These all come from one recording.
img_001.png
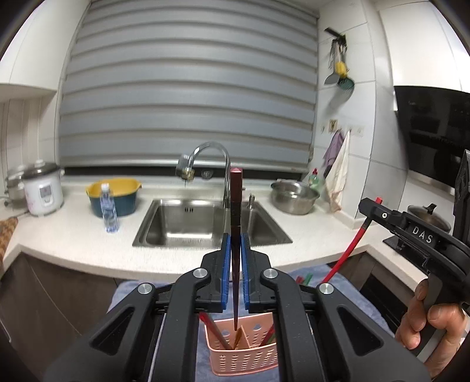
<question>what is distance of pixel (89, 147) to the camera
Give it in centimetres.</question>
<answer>78.2</answer>
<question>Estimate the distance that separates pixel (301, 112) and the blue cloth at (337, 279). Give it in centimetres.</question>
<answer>96.2</answer>
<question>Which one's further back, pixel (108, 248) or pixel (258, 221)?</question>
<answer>pixel (258, 221)</answer>
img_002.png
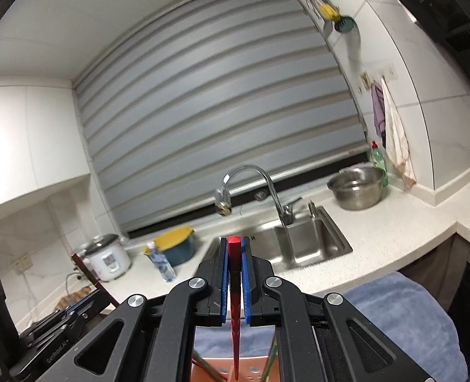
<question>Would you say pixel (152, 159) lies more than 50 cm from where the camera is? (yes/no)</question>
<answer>yes</answer>
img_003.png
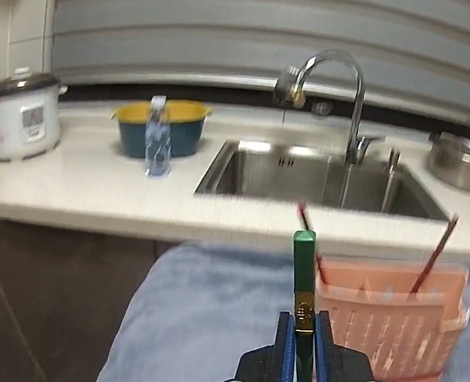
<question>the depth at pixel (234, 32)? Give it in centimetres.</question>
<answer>106.3</answer>
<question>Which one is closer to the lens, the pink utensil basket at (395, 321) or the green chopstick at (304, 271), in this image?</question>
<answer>green chopstick</answer>
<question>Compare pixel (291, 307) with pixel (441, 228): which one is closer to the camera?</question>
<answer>pixel (291, 307)</answer>
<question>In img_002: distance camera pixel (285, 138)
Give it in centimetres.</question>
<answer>93.3</answer>
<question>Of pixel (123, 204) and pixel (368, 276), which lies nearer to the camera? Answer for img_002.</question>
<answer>pixel (368, 276)</answer>
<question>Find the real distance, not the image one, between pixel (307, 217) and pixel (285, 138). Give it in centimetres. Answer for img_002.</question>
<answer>39.6</answer>
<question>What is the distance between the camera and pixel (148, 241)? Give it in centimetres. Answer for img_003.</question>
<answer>66.1</answer>
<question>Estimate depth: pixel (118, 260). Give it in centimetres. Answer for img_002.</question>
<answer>91.0</answer>
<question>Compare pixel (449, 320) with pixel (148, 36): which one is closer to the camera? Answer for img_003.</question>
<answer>pixel (449, 320)</answer>
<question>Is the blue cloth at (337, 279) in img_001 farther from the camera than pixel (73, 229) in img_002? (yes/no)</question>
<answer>no</answer>
